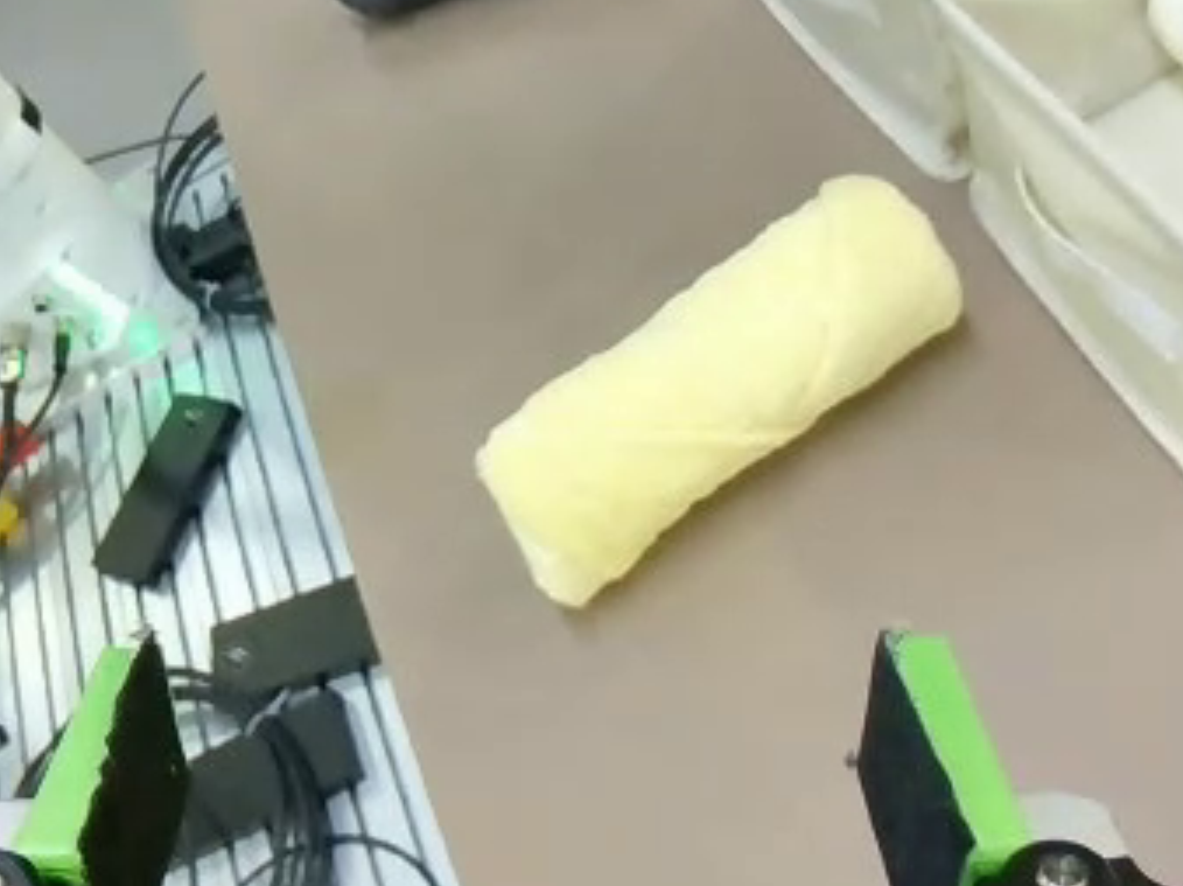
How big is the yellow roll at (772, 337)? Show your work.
Real size ≈ 21.7 cm
Opposite edges: (516, 532), (926, 221)
Size in pixels = √((926 - 516)² + (532 - 221)²) = 515 px
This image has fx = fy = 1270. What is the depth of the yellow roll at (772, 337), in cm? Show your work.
Depth = focal length × real size / size in pixels = 1270 × 21.7 / 515 = 53.5 cm
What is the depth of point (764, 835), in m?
0.47
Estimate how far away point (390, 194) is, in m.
0.77
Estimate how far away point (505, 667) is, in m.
0.56
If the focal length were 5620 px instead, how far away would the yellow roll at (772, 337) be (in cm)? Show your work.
Depth = focal length × real size / size in pixels = 5620 × 21.7 / 515 = 236.8 cm
